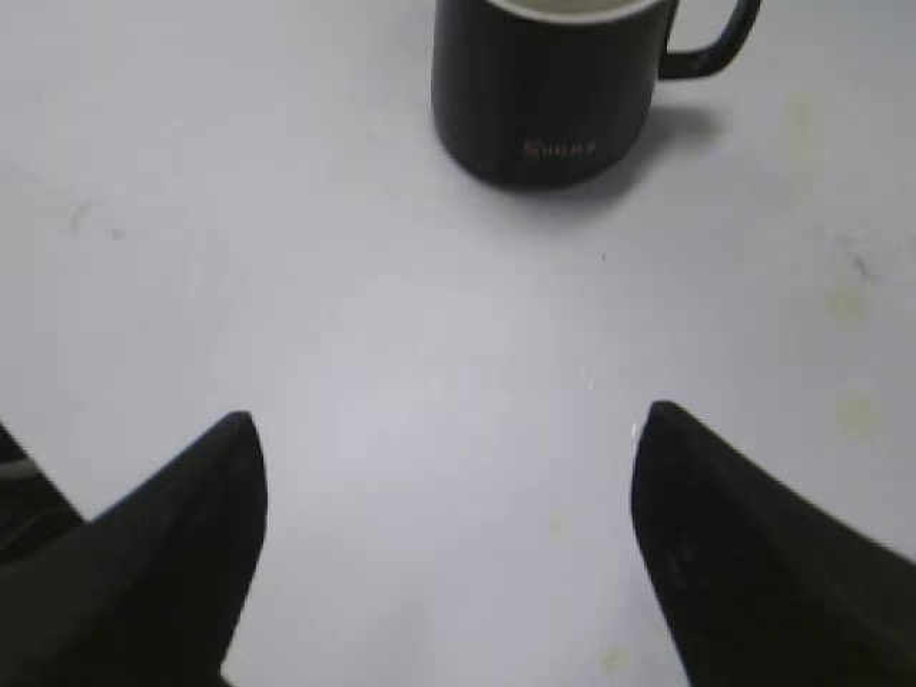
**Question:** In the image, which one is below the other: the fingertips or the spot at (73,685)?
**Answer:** In the image, the spot at (73,685) is below the fingertips.

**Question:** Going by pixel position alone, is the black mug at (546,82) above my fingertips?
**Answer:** Yes.

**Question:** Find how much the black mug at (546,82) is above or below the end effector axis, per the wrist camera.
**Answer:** You need 1.9 in up.

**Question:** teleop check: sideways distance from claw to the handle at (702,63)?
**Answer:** Just about 4.0 in to the right.

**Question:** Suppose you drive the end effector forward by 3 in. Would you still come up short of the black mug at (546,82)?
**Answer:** yes

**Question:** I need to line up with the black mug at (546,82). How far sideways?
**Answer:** 1.3 in to the right, roughly.

